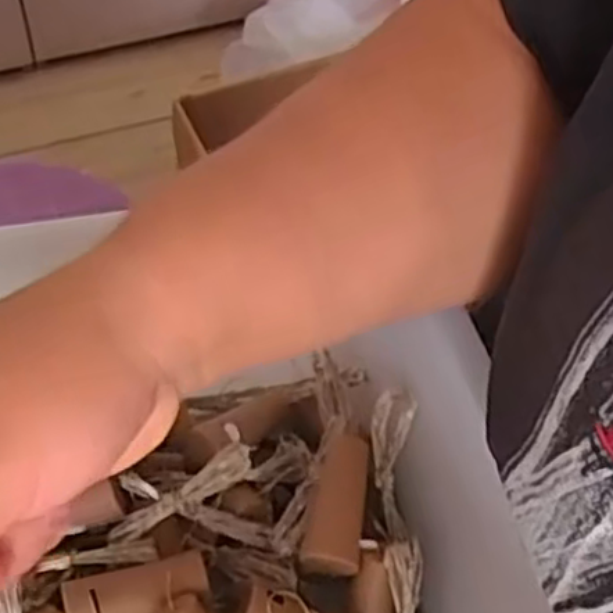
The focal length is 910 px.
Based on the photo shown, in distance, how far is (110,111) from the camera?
1207mm

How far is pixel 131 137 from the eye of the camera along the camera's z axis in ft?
3.94

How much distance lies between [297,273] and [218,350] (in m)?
0.03

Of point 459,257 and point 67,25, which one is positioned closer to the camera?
point 459,257

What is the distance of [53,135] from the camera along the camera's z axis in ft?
3.84

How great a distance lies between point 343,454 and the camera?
348 mm

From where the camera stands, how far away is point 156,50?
128.3cm

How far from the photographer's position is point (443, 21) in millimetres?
316

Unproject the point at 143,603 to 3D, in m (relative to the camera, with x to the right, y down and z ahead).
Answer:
(-0.057, 0.104, 0.310)

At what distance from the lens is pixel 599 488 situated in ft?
0.73

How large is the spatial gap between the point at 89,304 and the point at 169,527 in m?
0.13

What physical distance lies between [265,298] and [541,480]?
0.297ft

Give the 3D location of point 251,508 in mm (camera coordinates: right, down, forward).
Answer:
(-22, 80, 353)

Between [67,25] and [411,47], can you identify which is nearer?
[411,47]

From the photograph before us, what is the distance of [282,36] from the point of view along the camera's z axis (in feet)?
3.79

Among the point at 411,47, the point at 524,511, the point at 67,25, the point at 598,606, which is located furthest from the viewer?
the point at 67,25

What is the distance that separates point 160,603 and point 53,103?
99.2 centimetres

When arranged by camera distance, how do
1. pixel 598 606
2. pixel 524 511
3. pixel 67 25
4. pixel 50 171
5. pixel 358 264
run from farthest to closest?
1. pixel 67 25
2. pixel 50 171
3. pixel 358 264
4. pixel 524 511
5. pixel 598 606

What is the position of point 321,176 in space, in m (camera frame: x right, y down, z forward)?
(0.004, -0.038, 0.269)

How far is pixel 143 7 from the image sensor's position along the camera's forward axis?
123.9 centimetres

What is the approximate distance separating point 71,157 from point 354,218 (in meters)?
0.97

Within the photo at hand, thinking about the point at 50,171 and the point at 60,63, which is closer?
the point at 50,171

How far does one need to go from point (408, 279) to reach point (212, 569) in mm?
142
